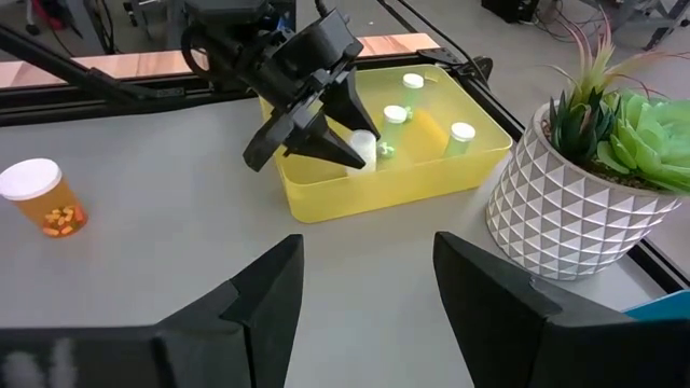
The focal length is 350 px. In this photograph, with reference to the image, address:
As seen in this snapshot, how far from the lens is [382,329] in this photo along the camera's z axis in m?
0.296

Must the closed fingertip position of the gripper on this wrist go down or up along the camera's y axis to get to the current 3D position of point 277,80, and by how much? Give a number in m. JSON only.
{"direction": "up", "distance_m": 0.118}

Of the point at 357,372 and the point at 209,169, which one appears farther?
the point at 209,169

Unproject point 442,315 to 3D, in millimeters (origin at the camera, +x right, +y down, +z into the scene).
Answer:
(88, 109, 309)

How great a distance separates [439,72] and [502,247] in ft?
0.840

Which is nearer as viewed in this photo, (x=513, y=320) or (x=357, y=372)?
(x=513, y=320)

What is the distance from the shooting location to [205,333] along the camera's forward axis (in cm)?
4.4

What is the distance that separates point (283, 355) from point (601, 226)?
295mm

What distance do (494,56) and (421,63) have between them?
2208 mm

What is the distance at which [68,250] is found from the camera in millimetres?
325

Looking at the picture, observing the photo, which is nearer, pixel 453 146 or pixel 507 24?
pixel 453 146

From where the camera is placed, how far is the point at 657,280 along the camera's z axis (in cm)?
34.6

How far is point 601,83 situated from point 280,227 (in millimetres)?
308

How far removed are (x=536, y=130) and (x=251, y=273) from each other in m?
0.297

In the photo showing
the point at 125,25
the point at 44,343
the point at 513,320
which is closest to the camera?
the point at 44,343

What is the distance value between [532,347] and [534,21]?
3.668 metres

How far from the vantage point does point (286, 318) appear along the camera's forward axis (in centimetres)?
8.1

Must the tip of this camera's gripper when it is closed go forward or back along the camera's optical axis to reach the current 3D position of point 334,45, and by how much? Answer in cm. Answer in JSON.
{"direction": "forward", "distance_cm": 18.1}

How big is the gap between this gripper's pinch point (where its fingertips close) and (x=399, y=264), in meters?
0.242

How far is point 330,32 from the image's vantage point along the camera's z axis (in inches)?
11.24

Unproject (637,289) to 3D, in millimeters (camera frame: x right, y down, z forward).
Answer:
(287, 96, 339)

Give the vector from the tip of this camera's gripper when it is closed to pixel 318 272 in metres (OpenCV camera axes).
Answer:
(-0.033, 0.057, 0.220)

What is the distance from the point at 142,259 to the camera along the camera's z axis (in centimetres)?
32.5

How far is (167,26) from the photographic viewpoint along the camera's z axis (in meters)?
2.370

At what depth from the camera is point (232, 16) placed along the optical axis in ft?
0.837

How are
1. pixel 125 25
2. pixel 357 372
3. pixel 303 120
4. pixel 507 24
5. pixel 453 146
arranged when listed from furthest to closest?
pixel 507 24 > pixel 125 25 > pixel 453 146 > pixel 303 120 > pixel 357 372

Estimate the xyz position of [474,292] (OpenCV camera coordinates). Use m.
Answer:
(0.032, 0.024, 0.084)
